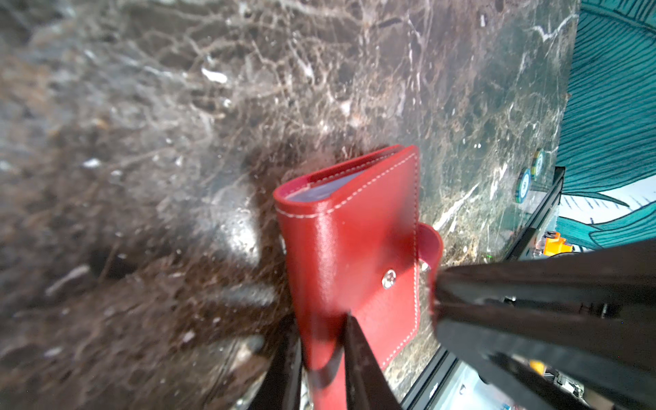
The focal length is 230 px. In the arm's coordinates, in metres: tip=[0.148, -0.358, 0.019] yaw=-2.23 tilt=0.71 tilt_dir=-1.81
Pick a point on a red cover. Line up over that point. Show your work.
Red cover: pixel (352, 235)
Where the gripper would land: (319, 331)
Offset right in the image ≈ 0.006 m
Offset up in the image ≈ 0.041 m
Image right, in the arm's axes = (cos(yaw), sin(yaw)) = (cos(-2.23), sin(-2.23)) = (-0.612, -0.790)
Image up, in the arm's axes = (-sin(yaw), cos(yaw)) = (0.790, -0.612)
Move = offset right × image right + offset up × image up = 0.006 × (-0.612, -0.790) + 0.041 × (0.790, -0.612) = (0.029, -0.030) m
Target = tip + move = (0.148, -0.358) + (0.029, -0.030) = (0.177, -0.388) m
Length of the move = √(0.029² + (-0.030)²) = 0.042 m
Lined up before the move (within 0.02 m)? 0.042 ≥ 0.02, so no
